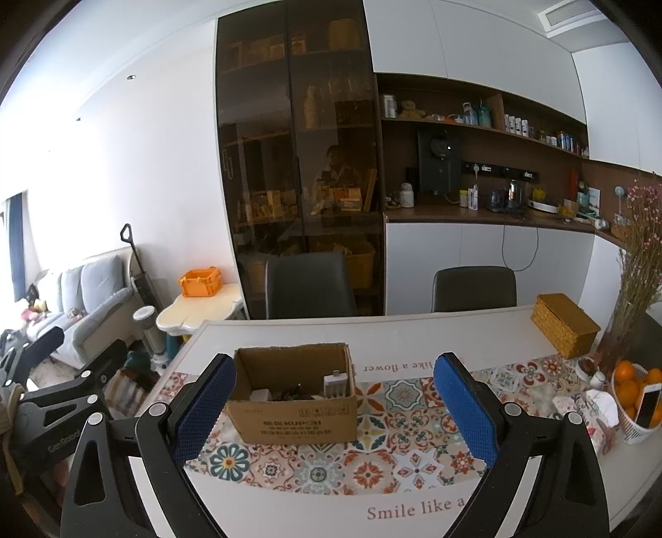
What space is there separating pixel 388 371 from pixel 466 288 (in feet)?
1.486

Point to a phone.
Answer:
(647, 407)

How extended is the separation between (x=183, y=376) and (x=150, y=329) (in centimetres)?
115.8

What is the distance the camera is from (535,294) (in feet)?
3.974

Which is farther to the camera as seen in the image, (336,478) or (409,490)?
(336,478)

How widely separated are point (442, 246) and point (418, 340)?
25.61 inches

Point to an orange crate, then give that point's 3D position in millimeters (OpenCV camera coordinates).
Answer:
[198, 284], at (-955, -6, 1612)

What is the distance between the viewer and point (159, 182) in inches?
60.66

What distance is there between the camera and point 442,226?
114.3 centimetres

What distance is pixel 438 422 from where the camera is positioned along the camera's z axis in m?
0.455

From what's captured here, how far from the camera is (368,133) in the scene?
43.75 inches

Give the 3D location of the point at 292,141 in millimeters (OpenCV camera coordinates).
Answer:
(-214, -729, 1137)

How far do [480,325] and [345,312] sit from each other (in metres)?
0.604

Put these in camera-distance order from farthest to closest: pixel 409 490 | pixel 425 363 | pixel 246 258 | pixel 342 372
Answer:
pixel 246 258
pixel 425 363
pixel 342 372
pixel 409 490

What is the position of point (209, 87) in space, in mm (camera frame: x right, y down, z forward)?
(-895, -1409, 1244)

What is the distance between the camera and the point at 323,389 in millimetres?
517

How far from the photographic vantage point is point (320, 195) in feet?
4.232

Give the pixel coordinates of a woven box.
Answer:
(564, 325)

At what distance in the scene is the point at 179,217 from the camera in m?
1.653

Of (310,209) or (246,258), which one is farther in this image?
(246,258)
